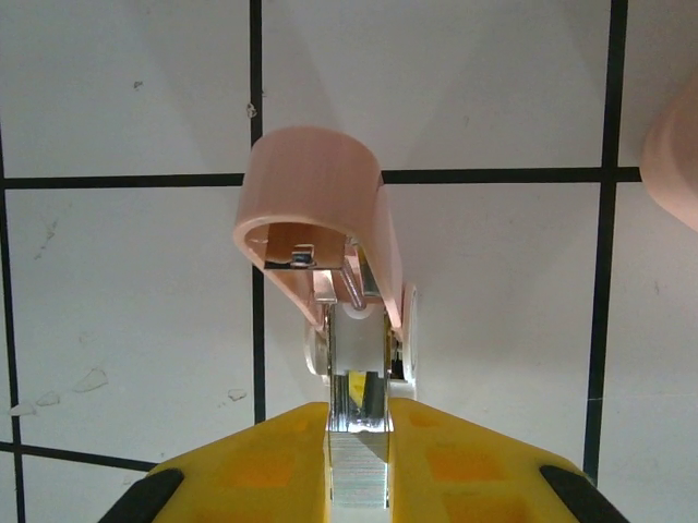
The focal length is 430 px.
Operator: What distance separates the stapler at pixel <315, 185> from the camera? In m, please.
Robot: 0.057
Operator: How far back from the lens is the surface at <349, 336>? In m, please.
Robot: 0.097
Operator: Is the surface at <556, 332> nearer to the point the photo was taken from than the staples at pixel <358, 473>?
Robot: No.
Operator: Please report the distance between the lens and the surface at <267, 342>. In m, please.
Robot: 0.138
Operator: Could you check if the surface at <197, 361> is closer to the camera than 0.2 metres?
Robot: Yes.
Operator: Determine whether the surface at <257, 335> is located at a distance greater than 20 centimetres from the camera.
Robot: No.
